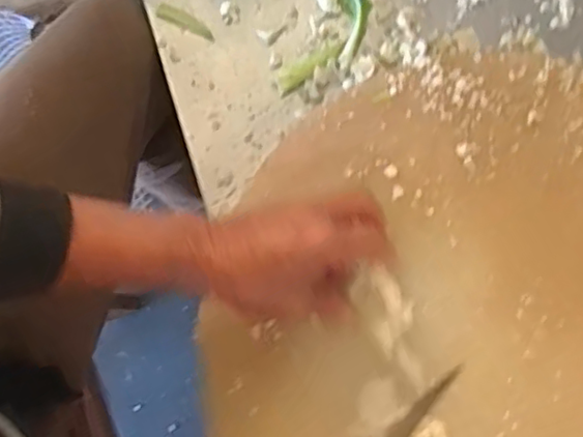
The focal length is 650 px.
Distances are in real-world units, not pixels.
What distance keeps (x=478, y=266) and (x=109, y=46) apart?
0.338 metres

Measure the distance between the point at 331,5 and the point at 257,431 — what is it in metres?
0.335

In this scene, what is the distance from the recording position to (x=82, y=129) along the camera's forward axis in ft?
1.666

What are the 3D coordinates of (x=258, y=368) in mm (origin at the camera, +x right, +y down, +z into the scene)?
(-22, 103, 455)

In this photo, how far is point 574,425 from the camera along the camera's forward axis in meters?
0.438

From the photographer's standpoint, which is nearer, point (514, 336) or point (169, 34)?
point (514, 336)

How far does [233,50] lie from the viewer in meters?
0.533

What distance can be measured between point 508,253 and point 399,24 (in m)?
0.206

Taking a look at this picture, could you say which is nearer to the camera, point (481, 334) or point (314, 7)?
point (481, 334)

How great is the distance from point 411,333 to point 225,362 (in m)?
0.131

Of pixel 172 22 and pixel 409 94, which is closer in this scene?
pixel 409 94

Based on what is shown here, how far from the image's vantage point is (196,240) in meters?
0.382

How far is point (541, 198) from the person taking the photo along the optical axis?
1.523 feet

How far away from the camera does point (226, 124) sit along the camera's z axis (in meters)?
0.521

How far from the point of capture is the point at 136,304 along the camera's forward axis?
902 mm

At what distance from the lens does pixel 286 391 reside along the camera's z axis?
0.451 m

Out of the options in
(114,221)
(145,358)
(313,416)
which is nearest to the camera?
(114,221)

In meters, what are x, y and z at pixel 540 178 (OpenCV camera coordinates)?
(0.182, -0.029, 0.466)

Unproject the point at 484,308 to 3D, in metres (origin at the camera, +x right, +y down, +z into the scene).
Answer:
(0.136, 0.063, 0.456)

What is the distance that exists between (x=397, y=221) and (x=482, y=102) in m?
0.110

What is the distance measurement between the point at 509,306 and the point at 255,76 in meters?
0.265

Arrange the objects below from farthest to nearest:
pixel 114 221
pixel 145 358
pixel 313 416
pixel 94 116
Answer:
pixel 145 358, pixel 94 116, pixel 313 416, pixel 114 221

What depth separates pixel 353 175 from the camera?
473 millimetres
